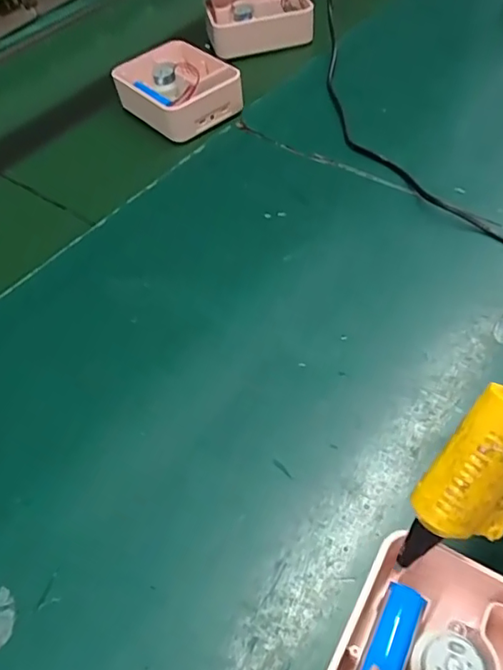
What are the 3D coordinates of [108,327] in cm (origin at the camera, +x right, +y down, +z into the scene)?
(-10.9, -0.6, 40.8)

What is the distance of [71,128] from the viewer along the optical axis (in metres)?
0.632

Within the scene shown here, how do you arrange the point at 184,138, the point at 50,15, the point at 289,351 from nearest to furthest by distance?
1. the point at 289,351
2. the point at 184,138
3. the point at 50,15

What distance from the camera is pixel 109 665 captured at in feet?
0.892

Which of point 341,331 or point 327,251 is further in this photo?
point 327,251

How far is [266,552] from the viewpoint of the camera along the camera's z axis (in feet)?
0.983

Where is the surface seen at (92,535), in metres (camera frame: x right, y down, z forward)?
(-0.093, 0.117, 0.312)

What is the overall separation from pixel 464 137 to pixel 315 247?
22.0cm

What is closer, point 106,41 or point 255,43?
point 255,43

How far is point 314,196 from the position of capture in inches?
18.96

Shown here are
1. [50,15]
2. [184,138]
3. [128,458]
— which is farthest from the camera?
[50,15]

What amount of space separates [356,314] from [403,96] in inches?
12.19

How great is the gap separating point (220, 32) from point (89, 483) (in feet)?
1.872

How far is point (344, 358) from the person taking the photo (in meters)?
0.372

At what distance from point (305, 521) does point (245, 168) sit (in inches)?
13.41

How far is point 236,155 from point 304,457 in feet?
1.071

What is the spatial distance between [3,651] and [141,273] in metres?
0.270

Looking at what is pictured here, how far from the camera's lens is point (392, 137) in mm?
534

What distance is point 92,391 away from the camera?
37.4cm

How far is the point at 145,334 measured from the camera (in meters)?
0.399

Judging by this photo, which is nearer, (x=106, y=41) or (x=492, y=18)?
(x=492, y=18)

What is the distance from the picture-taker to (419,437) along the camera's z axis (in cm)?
33.3

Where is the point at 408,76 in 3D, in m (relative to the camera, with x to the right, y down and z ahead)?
(0.173, -0.286, 0.591)
